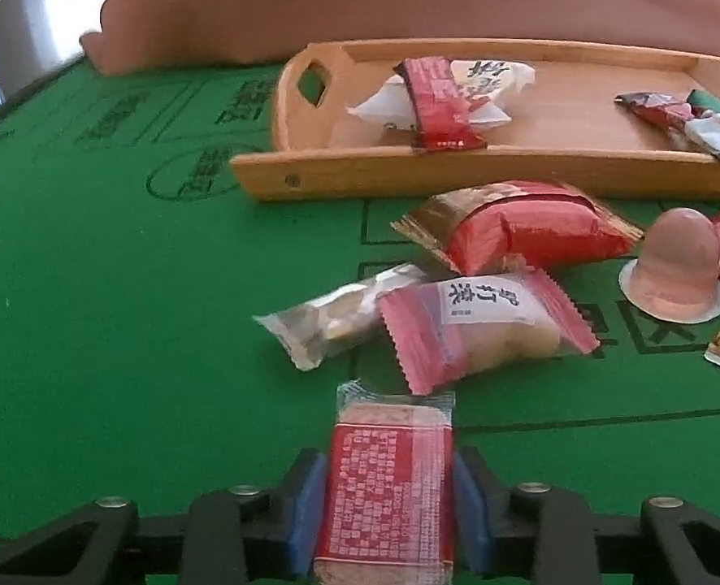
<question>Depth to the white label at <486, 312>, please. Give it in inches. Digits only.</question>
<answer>7.8</answer>
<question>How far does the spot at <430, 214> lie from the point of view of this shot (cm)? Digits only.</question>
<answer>24.8</answer>
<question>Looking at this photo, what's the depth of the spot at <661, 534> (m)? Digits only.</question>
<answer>0.078</answer>
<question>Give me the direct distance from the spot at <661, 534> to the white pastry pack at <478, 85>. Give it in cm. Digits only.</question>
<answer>31.4</answer>
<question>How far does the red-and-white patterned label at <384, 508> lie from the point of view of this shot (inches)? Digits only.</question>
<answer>5.0</answer>
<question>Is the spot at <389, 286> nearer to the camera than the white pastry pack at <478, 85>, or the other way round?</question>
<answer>spot at <389, 286></answer>
